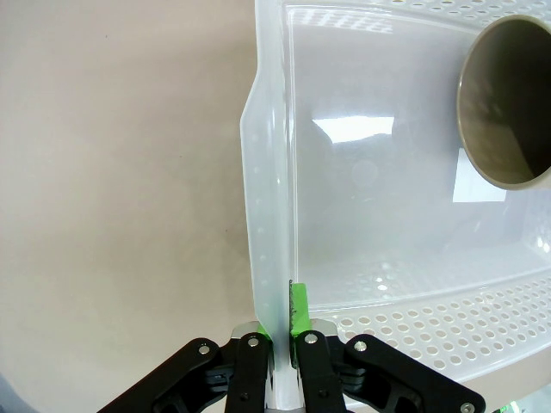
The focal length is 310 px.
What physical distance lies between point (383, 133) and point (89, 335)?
0.931 ft

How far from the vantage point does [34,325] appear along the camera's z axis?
0.765 feet

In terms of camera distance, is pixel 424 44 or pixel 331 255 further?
pixel 331 255

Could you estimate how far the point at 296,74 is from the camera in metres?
0.160

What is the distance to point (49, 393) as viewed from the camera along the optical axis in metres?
0.282

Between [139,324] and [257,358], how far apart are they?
0.173 metres

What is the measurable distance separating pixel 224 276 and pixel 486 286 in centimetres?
20.7

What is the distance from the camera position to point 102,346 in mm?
235

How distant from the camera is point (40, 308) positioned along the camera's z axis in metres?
0.224

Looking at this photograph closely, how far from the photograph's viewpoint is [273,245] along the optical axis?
10.0cm

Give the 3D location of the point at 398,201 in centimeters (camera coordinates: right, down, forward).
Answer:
(7.8, -0.6, 18.8)

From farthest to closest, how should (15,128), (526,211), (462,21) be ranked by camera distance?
(526,211), (15,128), (462,21)

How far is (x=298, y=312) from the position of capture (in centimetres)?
11.2

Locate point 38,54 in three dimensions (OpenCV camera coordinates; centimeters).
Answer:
(-16.0, -10.6, 14.7)

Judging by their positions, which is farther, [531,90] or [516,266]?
[516,266]

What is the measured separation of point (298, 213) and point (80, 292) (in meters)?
0.185

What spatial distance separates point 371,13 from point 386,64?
3.2 cm

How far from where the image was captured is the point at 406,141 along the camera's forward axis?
17.2 cm

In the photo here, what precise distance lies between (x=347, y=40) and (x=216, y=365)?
0.557 feet

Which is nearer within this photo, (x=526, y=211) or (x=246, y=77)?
(x=246, y=77)

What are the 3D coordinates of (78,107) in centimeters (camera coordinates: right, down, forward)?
(-12.4, -6.6, 16.3)

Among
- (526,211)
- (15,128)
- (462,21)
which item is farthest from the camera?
(526,211)

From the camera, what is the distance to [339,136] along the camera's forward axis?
170mm
